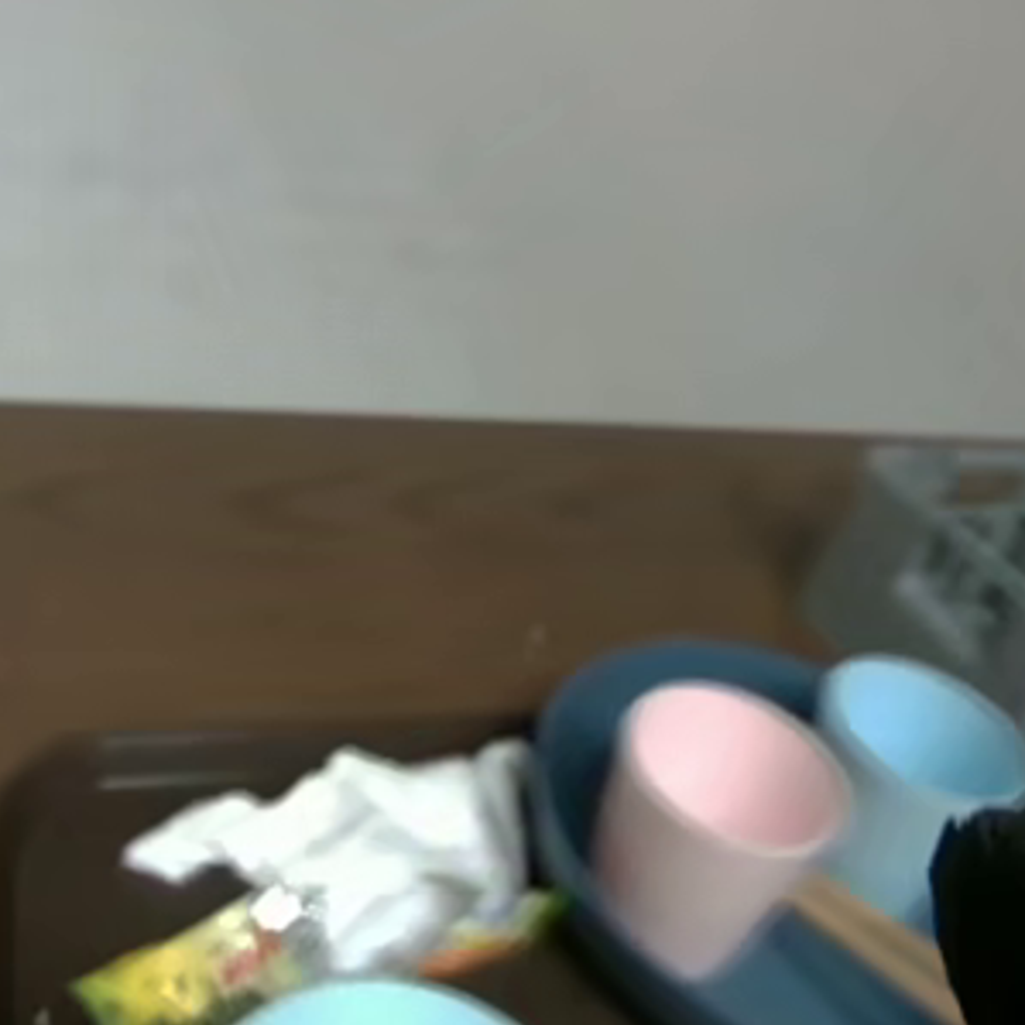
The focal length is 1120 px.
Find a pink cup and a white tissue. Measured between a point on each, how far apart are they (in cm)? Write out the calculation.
Pink cup: at (728, 797), depth ~ 40.1 cm
White tissue: at (392, 834), depth ~ 40.5 cm
Gap across the image ~ 12.2 cm
Depth gap = 40.5 - 40.1 = 0.4 cm
Straight-line distance = sqrt(gap across the image**2 + depth gap**2) = sqrt(12.2**2 + 0.4**2) = 12.2 cm
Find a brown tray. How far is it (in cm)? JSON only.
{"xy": [73, 910], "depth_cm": 37.4}
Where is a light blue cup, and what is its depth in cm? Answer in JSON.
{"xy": [934, 749], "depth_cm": 43.4}
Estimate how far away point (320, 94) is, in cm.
61.1
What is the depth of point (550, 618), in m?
0.577
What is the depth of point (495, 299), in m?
0.715
